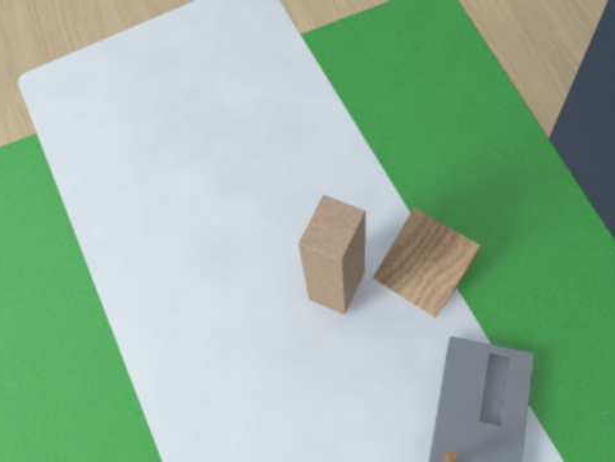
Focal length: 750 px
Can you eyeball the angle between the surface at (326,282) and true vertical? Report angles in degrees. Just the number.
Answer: 0
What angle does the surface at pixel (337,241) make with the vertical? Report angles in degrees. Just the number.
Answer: 90
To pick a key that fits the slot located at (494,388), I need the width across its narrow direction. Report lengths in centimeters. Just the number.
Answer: 1.7
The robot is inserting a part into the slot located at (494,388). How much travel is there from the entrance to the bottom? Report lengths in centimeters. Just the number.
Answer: 0.7
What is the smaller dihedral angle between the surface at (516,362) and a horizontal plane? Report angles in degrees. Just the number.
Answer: 0
